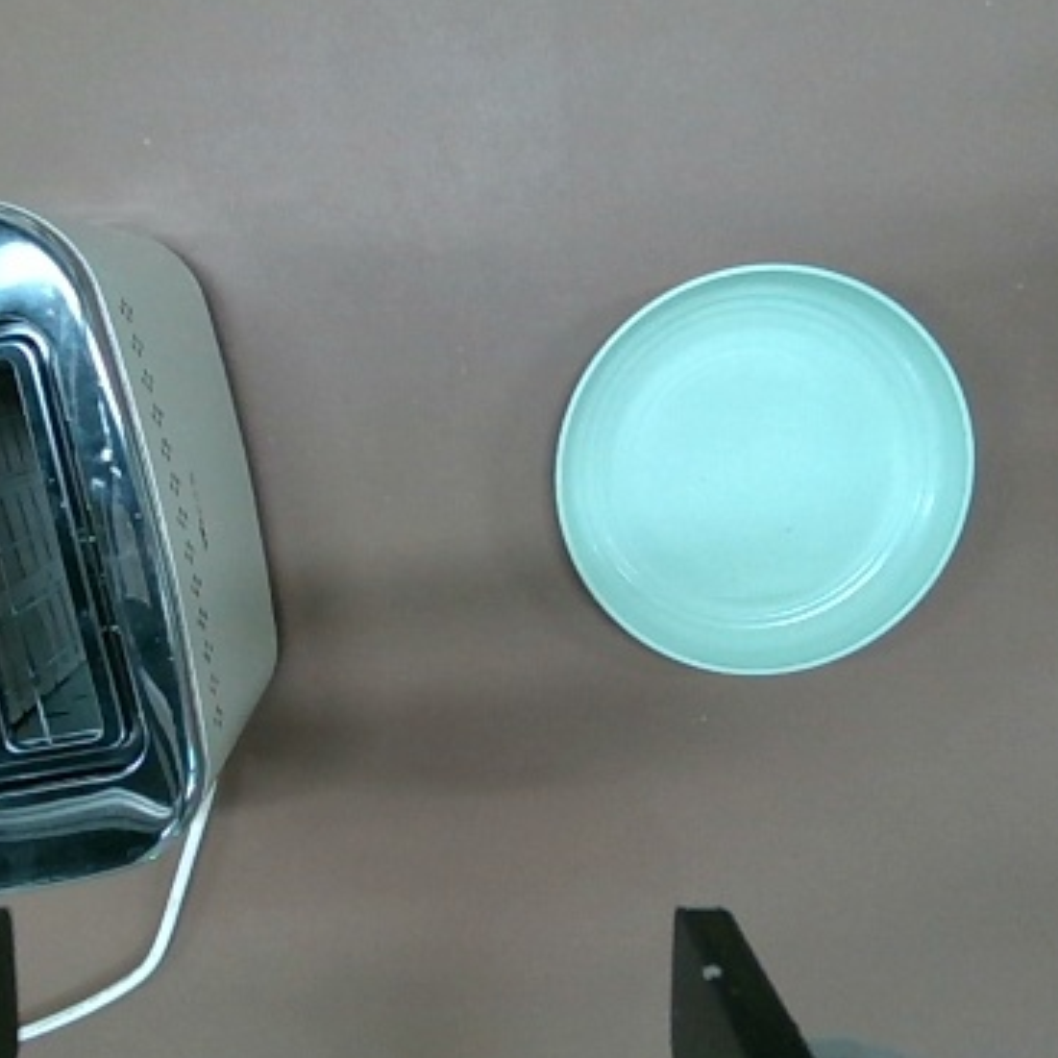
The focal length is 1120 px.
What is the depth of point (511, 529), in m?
0.564
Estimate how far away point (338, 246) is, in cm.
54.2
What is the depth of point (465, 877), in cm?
59.8
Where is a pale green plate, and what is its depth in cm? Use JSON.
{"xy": [765, 454], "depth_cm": 54.8}
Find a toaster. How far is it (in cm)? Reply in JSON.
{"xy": [27, 364], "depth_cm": 37.6}
